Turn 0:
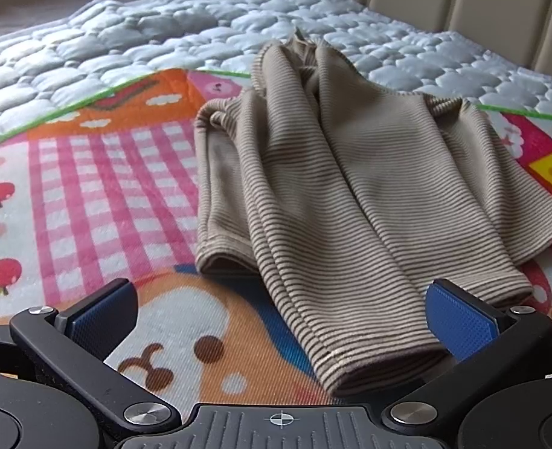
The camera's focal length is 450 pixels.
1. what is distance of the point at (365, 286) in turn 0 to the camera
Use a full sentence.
In camera coordinates, the point at (365, 286) in turn 0 has a depth of 10.9 inches.
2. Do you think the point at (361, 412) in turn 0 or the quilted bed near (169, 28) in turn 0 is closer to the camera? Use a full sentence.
Depth-wise, of the point at (361, 412) in turn 0 and the quilted bed near (169, 28) in turn 0, the nearer is the point at (361, 412) in turn 0.
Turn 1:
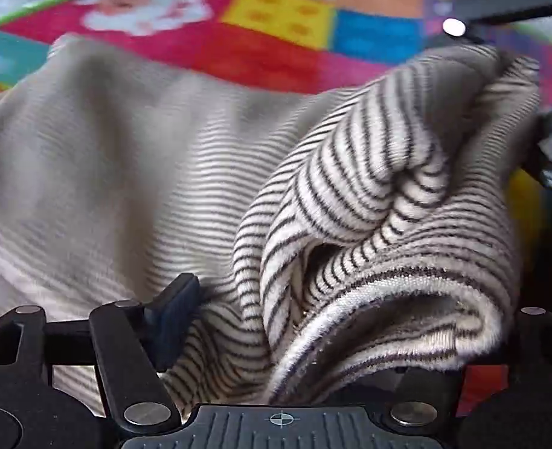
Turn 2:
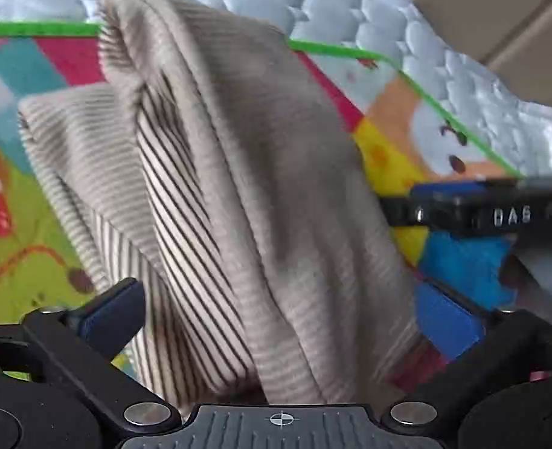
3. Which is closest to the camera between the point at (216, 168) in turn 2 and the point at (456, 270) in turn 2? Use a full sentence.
Of the point at (216, 168) in turn 2 and the point at (456, 270) in turn 2, the lower depth value goes to the point at (216, 168) in turn 2.
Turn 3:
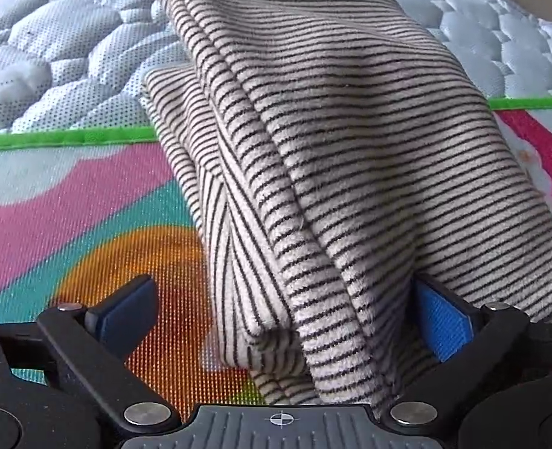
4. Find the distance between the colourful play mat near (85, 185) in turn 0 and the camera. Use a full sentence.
Measured from the camera, the colourful play mat near (85, 185) in turn 0 is 13.0 inches away.
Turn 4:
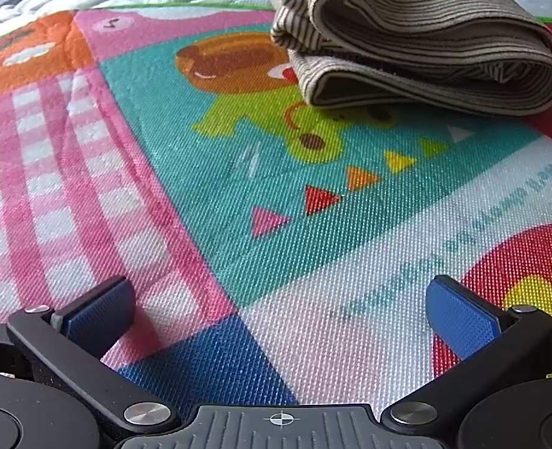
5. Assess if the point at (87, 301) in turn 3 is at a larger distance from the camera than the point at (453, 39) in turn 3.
Nope.
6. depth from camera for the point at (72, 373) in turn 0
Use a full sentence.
The depth of the point at (72, 373) in turn 0 is 2.9 inches.
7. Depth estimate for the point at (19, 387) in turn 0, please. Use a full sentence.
Looking through the camera, the point at (19, 387) in turn 0 is about 2.6 inches away.
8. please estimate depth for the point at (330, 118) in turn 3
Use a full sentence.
The camera depth at the point at (330, 118) in turn 3 is 5.5 inches.
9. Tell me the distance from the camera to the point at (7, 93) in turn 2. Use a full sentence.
Relative to the camera, the point at (7, 93) in turn 2 sits at a depth of 8.0 inches.
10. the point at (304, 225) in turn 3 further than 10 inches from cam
Nope.
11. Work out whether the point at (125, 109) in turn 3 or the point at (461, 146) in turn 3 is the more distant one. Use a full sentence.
Measured from the camera, the farther of the point at (125, 109) in turn 3 and the point at (461, 146) in turn 3 is the point at (125, 109) in turn 3.
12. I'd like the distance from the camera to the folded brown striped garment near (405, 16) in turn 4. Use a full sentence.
The folded brown striped garment near (405, 16) in turn 4 appears at a camera distance of 8.2 inches.
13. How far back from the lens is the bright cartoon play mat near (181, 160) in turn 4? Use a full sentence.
The photo places the bright cartoon play mat near (181, 160) in turn 4 at a depth of 7.9 inches.
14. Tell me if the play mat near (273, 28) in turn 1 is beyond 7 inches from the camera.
Yep.
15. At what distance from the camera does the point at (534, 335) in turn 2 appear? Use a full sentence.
The point at (534, 335) in turn 2 has a depth from the camera of 3.3 inches.
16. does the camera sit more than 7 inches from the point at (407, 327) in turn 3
Nope.
